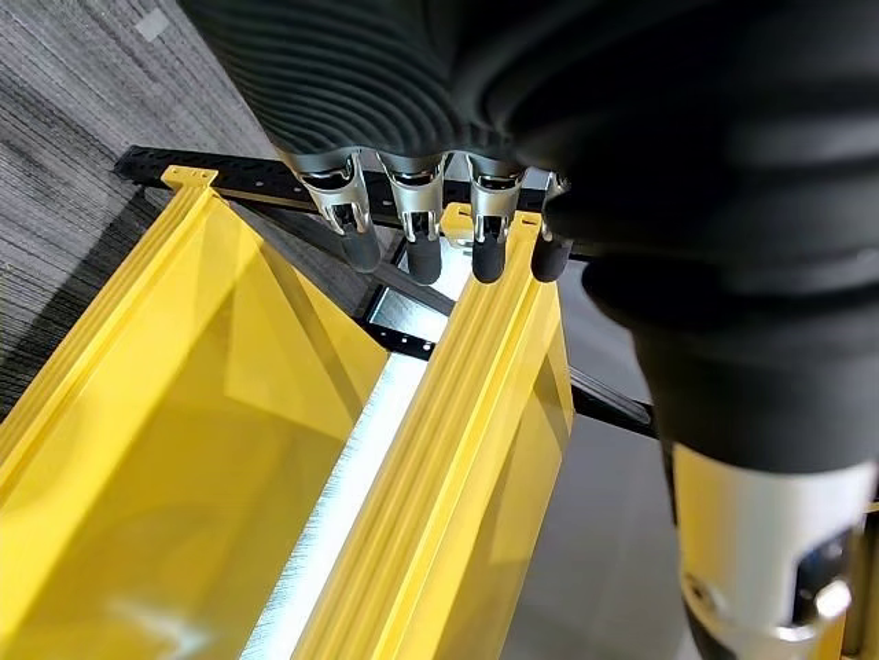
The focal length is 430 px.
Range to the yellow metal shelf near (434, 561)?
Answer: 9.7 in.
